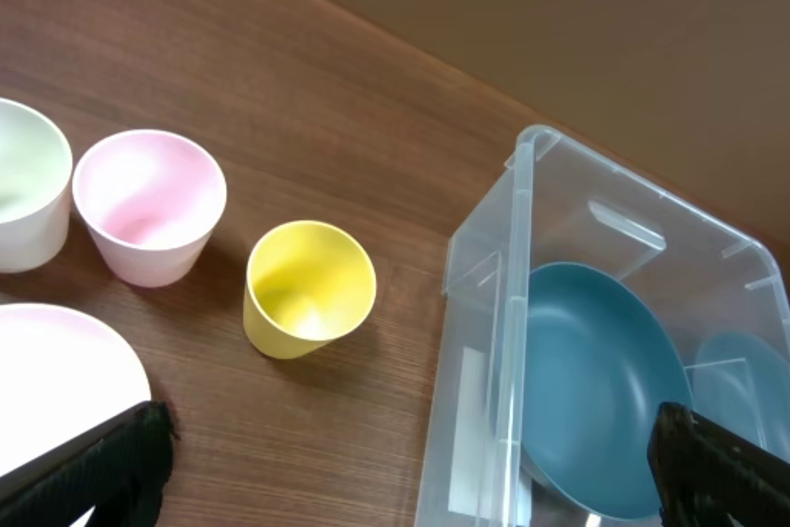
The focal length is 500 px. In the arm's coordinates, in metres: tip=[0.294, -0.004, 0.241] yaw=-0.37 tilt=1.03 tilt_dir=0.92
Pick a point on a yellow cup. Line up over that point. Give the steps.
Yellow cup: at (311, 271)
Where the gripper would land: (229, 496)
Error right in the picture ≈ 0.026 m
Error up in the picture ≈ 0.140 m
Picture right, in the arm's axes = (cos(yaw), sin(yaw)) = (cos(-0.37), sin(-0.37)) = (0.932, -0.362)
Picture up, in the arm's axes = (-sin(yaw), cos(yaw)) = (0.362, 0.932)
Move = error right * picture right + error up * picture up = 0.026 * (0.932, -0.362) + 0.140 * (0.362, 0.932) = (0.075, 0.121) m
Goal = tip + move = (0.294, -0.004) + (0.075, 0.121) = (0.369, 0.117) m
Length of the move = sqrt(0.075^2 + 0.121^2) = 0.142 m
Lined up before moving (within 0.02 m)? 0.142 >= 0.02, so no
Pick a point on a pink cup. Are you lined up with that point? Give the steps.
Pink cup: at (151, 193)
Where the gripper would land: (229, 496)
Error right in the picture ≈ -0.084 m
Error up in the picture ≈ 0.175 m
Picture right, in the arm's axes = (cos(yaw), sin(yaw)) = (cos(-0.37), sin(-0.37)) = (0.932, -0.362)
Picture up, in the arm's axes = (-sin(yaw), cos(yaw)) = (0.362, 0.932)
Move = error right * picture right + error up * picture up = -0.084 * (0.932, -0.362) + 0.175 * (0.362, 0.932) = (-0.015, 0.194) m
Goal = tip + move = (0.294, -0.004) + (-0.015, 0.194) = (0.279, 0.190) m
Length of the move = sqrt((-0.015)^2 + 0.194^2) = 0.195 m
Lined up (within 0.02 m)? 0.195 >= 0.02, so no
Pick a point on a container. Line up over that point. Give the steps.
Container: at (569, 210)
Where the gripper would land: (229, 496)
Error right in the picture ≈ 0.222 m
Error up in the picture ≈ 0.217 m
Picture right, in the arm's axes = (cos(yaw), sin(yaw)) = (cos(-0.37), sin(-0.37)) = (0.932, -0.362)
Picture up, in the arm's axes = (-sin(yaw), cos(yaw)) = (0.362, 0.932)
Move = error right * picture right + error up * picture up = 0.222 * (0.932, -0.362) + 0.217 * (0.362, 0.932) = (0.285, 0.122) m
Goal = tip + move = (0.294, -0.004) + (0.285, 0.122) = (0.579, 0.118) m
Length of the move = sqrt(0.285^2 + 0.122^2) = 0.310 m
Lined up before moving (within 0.02 m)? 0.310 >= 0.02, so no
